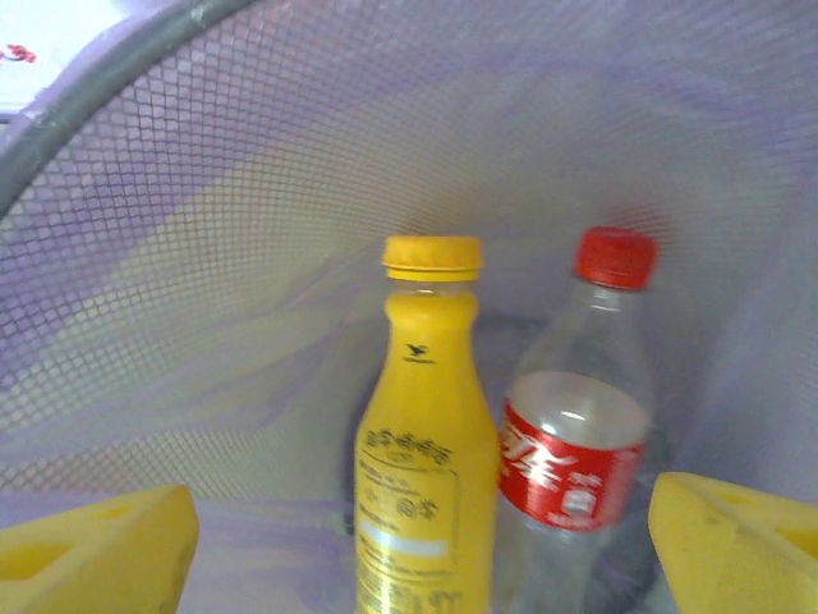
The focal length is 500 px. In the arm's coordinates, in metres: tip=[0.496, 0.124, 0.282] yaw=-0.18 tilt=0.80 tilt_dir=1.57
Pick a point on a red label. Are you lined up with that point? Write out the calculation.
Red label: pixel (571, 486)
Where the gripper would land if lowered vertically: (478, 495)
Offset right in the image: about 0.039 m
Offset up in the image: about 0.002 m
Image right, in the arm's axes = (cos(yaw), sin(yaw)) = (cos(-0.18), sin(-0.18)) = (0.984, -0.179)
Image up, in the arm's axes = (-sin(yaw), cos(yaw)) = (0.179, 0.984)
Move = offset right * image right + offset up * image up = 0.039 * (0.984, -0.179) + 0.002 * (0.179, 0.984) = (0.039, -0.005) m
Target = tip + move = (0.496, 0.124) + (0.039, -0.005) = (0.535, 0.119) m
Length of the move = sqrt(0.039^2 + (-0.005)^2) = 0.039 m
Lined up (within 0.02 m)? 0.039 >= 0.02, so no
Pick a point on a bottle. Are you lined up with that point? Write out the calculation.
Bottle: pixel (427, 441)
Where the gripper would land if lowered vertically: (478, 495)
Offset right in the image: about -0.018 m
Offset up in the image: about 0.021 m
Image right, in the arm's axes = (cos(yaw), sin(yaw)) = (cos(-0.18), sin(-0.18)) = (0.984, -0.179)
Image up, in the arm's axes = (-sin(yaw), cos(yaw)) = (0.179, 0.984)
Move = offset right * image right + offset up * image up = -0.018 * (0.984, -0.179) + 0.021 * (0.179, 0.984) = (-0.014, 0.024) m
Target = tip + move = (0.496, 0.124) + (-0.014, 0.024) = (0.482, 0.148) m
Length of the move = sqrt((-0.014)^2 + 0.024^2) = 0.028 m
Lined up (within 0.02 m)? 0.028 >= 0.02, so no
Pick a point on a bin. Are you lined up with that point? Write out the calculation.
Bin: pixel (208, 182)
Where the gripper would land if lowered vertically: (478, 495)
Offset right in the image: about -0.060 m
Offset up in the image: about 0.084 m
Image right, in the arm's axes = (cos(yaw), sin(yaw)) = (cos(-0.18), sin(-0.18)) = (0.984, -0.179)
Image up, in the arm's axes = (-sin(yaw), cos(yaw)) = (0.179, 0.984)
Move = offset right * image right + offset up * image up = -0.060 * (0.984, -0.179) + 0.084 * (0.179, 0.984) = (-0.044, 0.093) m
Target = tip + move = (0.496, 0.124) + (-0.044, 0.093) = (0.452, 0.217) m
Length of the move = sqrt((-0.044)^2 + 0.093^2) = 0.103 m
Lined up (within 0.02 m)? 0.103 >= 0.02, so no
